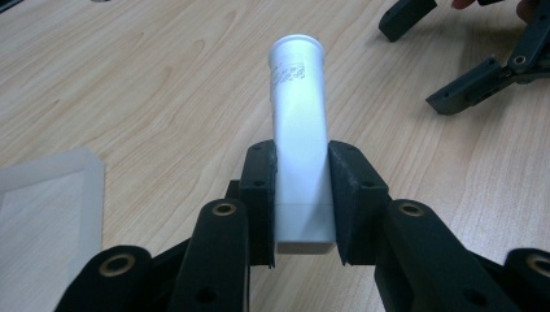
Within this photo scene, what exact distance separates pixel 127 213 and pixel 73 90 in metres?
0.139

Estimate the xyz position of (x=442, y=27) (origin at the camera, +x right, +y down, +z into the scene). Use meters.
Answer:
(0.140, -0.107, 0.234)

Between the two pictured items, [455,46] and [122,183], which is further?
[455,46]

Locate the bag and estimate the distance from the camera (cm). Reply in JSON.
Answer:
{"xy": [44, 208], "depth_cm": 17.9}

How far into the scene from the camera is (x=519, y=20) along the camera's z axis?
227 mm

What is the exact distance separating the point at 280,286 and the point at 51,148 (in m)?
0.193

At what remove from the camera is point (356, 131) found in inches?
7.37

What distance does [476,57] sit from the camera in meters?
0.212

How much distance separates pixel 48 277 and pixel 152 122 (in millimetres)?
112

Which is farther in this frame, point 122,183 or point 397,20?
point 397,20

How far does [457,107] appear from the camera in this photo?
0.173 metres

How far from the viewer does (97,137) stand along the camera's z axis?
0.680 ft

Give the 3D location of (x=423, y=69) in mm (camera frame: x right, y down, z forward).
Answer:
(112, -65, 212)

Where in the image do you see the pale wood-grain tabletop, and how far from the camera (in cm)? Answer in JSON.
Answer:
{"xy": [130, 83], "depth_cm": 23.4}

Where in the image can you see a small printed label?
(289, 73)

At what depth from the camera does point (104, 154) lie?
0.198 meters

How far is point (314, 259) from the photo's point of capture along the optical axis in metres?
0.147

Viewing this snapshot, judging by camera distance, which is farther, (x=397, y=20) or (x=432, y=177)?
(x=397, y=20)

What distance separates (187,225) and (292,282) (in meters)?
0.068

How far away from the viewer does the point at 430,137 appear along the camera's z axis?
7.07 inches
